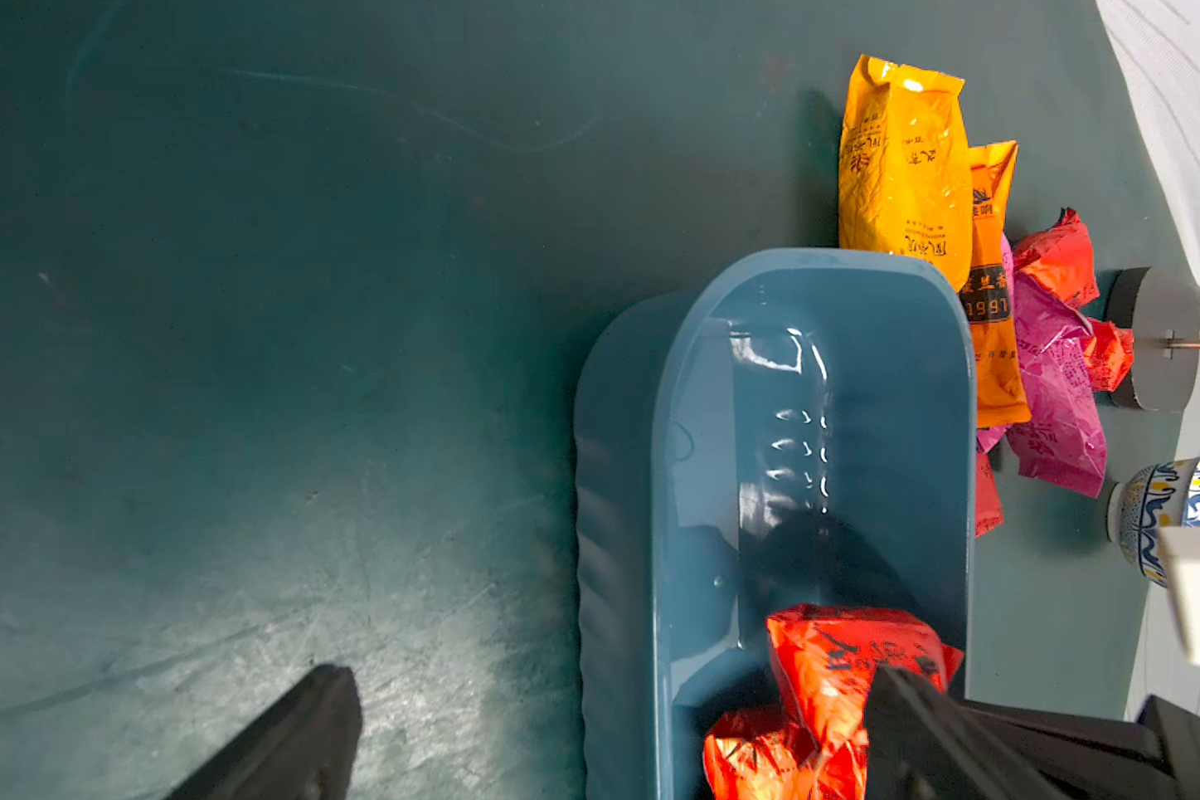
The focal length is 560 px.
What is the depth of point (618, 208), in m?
0.201
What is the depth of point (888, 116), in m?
0.237
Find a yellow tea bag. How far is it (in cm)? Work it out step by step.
Location: (901, 148)
Edges: (838, 172), (969, 172)
Span in the image = 969 − 838 = 131 px
Physical span ≈ 6.0 cm
Distance from the camera = focal length × physical span ÷ span in the image = 560 × 6.0 ÷ 131 = 25.6 cm
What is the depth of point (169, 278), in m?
0.134
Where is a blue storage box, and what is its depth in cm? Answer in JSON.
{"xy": [774, 407], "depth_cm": 24.5}
